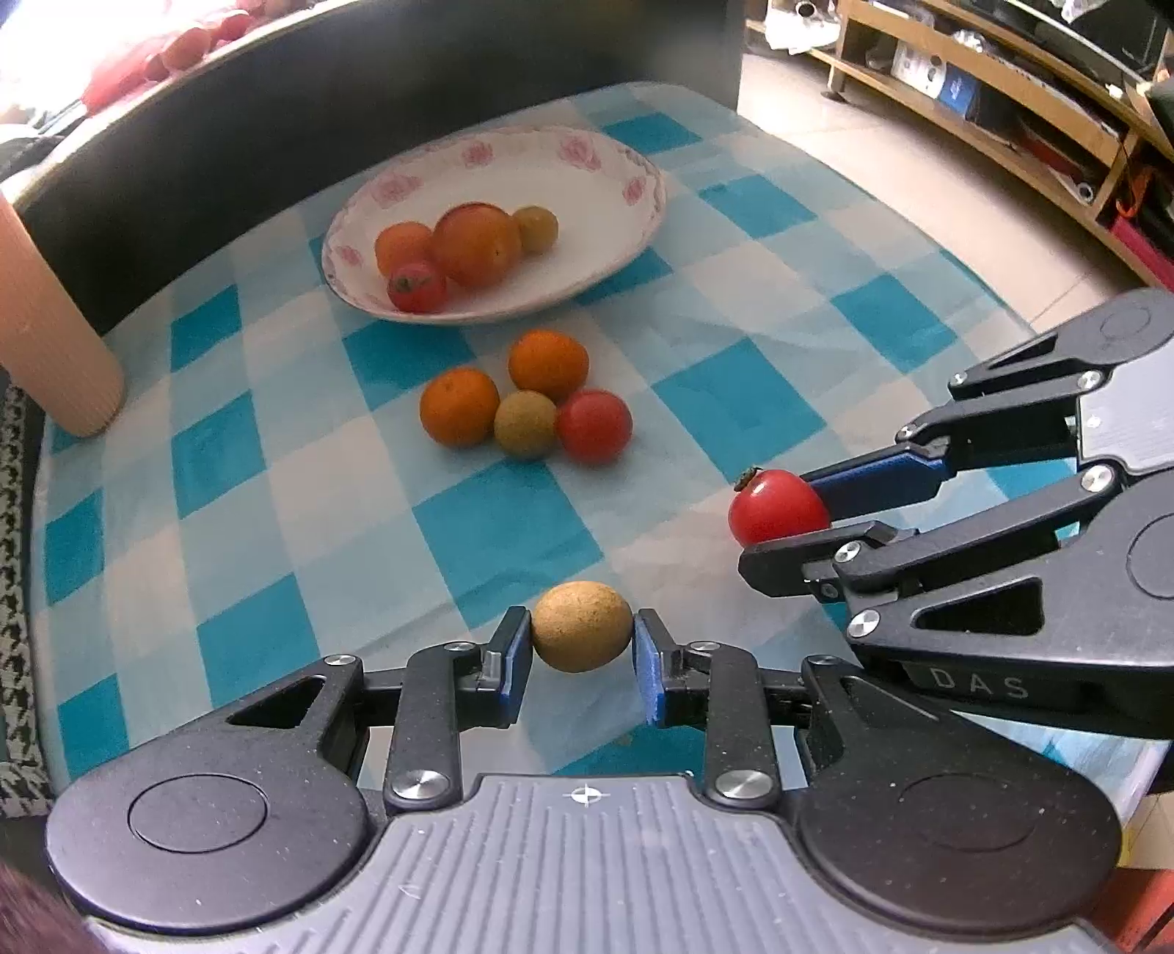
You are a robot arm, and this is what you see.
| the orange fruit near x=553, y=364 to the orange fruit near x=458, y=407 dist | 41 mm |
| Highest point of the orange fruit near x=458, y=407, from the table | 23 mm |
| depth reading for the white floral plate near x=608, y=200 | 278 mm |
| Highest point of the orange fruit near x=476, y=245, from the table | 43 mm |
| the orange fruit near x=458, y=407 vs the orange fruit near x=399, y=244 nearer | the orange fruit near x=458, y=407 |
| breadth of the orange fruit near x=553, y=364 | 33 mm |
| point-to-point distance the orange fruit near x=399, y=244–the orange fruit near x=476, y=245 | 43 mm |
